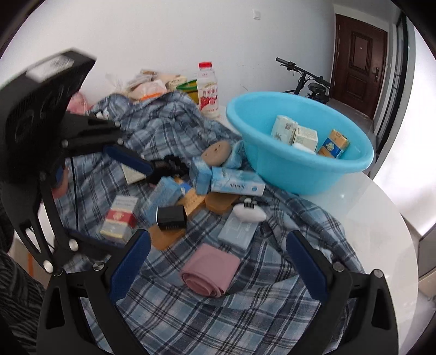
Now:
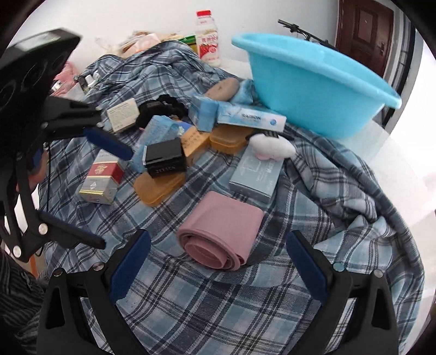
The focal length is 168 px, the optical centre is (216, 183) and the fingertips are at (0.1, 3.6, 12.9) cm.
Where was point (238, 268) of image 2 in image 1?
[219, 296]
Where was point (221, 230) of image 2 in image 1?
[209, 271]
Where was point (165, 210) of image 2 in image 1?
[170, 254]
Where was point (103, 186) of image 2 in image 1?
[121, 231]
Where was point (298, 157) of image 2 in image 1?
[271, 218]
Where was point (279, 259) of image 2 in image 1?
[248, 291]
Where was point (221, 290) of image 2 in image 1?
[208, 310]
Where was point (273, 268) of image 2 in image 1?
[244, 297]
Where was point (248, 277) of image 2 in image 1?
[226, 302]
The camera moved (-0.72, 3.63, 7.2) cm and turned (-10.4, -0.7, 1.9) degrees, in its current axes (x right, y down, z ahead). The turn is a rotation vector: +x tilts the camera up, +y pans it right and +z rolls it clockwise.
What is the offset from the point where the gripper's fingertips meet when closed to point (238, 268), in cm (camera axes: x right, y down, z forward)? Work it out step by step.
Match in image 1: (219, 296)
Lens distortion: large, but it has little effect on this depth
Corrected for the turn = (219, 296) rotated by (10.4, 0.7, -1.9) degrees = (224, 256)
Parallax in x = 224 − 238 = -14 px
Pixels from centre = 224 − 216 = 8 px
Depth = (focal length × move right − pixels from centre × move ahead) ÷ parallax = (168 × (-0.72) − 8 × 7.2) ÷ (-14) = (-120.96 − 57.6) ÷ (-14) = -178.56 ÷ (-14) = 12.8 cm
Right of the camera ≈ 1.8 cm
Down from the camera ≈ 7.2 cm
From the fingertips = (right, down, depth) − fingertips = (1.8, 7.2, 12.8) − (0.1, 3.6, 12.9) = (1.7, 3.6, -0.1) cm
If I closed now, would that point be between the fingertips? no
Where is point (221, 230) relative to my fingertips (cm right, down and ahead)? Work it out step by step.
Match in image 1: (209, 271)
Lens distortion: too large to triangulate
Depth by eye ≈ 12.8 cm
Right of the camera = (x − centre x) × depth ÷ focal length = (221 − 216) × 12.8 ÷ 168 = 0.4 cm
Down from the camera = (y − centre y) × depth ÷ focal length = (230 − 183) × 12.8 ÷ 168 = 3.6 cm
From the fingertips = (right, down, depth) − fingertips = (0.4, 3.6, 12.8) − (0.1, 3.6, 12.9) = (0.3, 0.0, -0.1) cm
If I closed now, would that point be between the fingertips? yes
